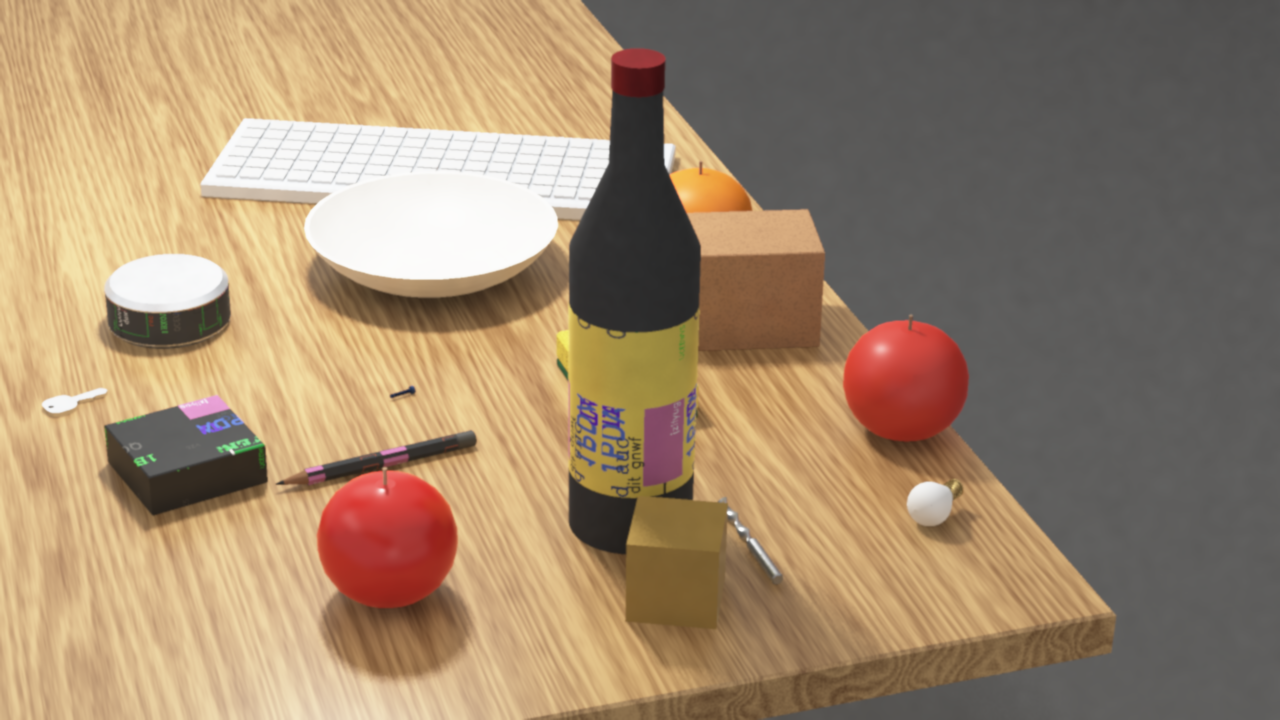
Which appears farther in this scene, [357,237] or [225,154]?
[225,154]

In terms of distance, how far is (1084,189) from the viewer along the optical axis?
3669 millimetres

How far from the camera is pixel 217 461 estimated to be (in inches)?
57.64

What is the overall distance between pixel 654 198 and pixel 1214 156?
2.624 m

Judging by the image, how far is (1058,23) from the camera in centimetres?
430.7

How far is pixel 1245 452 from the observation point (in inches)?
117.20

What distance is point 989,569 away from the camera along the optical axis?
141.9 cm

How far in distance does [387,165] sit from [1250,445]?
1492 mm

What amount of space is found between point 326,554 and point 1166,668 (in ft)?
4.759

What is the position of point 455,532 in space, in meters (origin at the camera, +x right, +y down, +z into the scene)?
(-0.105, 0.098, 1.364)

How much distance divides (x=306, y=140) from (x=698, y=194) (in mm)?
377

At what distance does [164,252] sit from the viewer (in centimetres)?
177.6

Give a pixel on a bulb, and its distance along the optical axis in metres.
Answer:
[933, 501], 1.444 metres

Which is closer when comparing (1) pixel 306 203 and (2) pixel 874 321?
(1) pixel 306 203

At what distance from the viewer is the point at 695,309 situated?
137.5cm

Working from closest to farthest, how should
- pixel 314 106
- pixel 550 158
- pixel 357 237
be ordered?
pixel 357 237
pixel 550 158
pixel 314 106

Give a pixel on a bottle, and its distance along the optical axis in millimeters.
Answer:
[632,322], 1352 millimeters

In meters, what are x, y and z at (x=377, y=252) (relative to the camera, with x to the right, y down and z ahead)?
(-0.195, -0.080, 1.773)

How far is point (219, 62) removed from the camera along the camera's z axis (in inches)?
83.20
